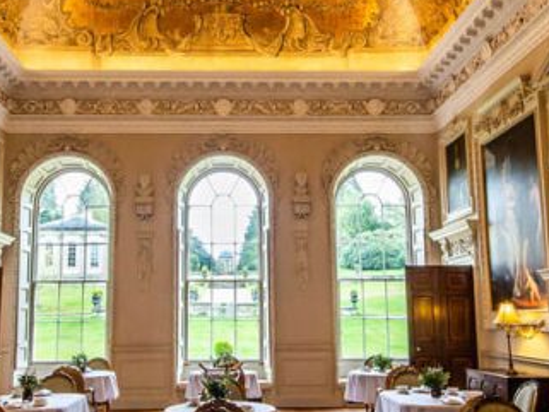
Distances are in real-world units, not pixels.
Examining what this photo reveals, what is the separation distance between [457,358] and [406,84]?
15.8 feet

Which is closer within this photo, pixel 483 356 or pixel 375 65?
pixel 483 356

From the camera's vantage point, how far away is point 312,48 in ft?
39.7

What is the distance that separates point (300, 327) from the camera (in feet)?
37.5

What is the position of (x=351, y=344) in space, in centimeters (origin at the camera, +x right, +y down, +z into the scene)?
(136, 250, 1205)

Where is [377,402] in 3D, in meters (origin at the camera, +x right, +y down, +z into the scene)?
(1.23, 2.41, 8.18)

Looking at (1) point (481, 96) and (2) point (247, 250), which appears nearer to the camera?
(1) point (481, 96)

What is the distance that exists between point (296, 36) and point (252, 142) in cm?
207

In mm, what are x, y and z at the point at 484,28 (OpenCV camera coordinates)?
(2905, -2474, 9607)

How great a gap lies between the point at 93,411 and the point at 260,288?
4.24 meters

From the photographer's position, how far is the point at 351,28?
1205 centimetres

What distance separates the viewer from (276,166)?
38.8 ft

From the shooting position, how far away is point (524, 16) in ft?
28.4

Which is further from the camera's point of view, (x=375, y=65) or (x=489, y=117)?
(x=375, y=65)

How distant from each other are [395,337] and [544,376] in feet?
14.1

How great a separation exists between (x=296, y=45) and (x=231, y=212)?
3241 millimetres

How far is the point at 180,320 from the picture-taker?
11.6m

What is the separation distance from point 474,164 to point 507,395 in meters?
3.60

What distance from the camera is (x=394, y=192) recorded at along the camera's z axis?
12516mm

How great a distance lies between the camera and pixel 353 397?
31.5ft

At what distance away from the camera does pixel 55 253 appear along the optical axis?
11.9 meters
